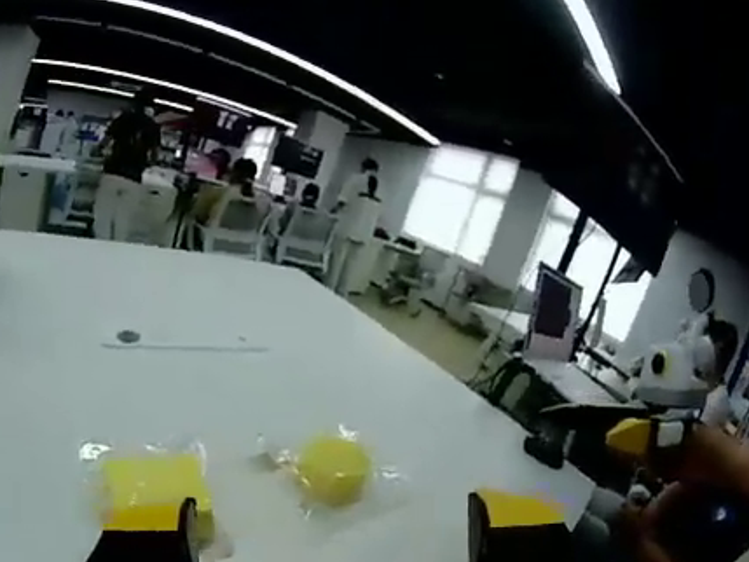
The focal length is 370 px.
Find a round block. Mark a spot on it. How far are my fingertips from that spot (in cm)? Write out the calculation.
Where the fingertips would meet: pixel (326, 471), depth ≈ 12.4 cm
Round block: pixel (332, 468), depth ≈ 36.8 cm
Forward = object depth - fingertip depth = 36.8 - 12.4 = 24.4 cm
Right of the fingertips ≈ 0.2 cm
Down from the fingertips ≈ 9.6 cm
Distance = sqrt(forward^2 + right^2 + down^2) = sqrt(24.4^2 + 0.2^2 + 9.6^2) = 26.2 cm
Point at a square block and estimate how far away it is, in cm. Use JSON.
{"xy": [151, 487], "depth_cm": 25.4}
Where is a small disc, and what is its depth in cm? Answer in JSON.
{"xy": [128, 335], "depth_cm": 52.0}
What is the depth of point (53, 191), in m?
2.26
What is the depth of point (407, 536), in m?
0.35
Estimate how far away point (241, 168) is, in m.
2.45
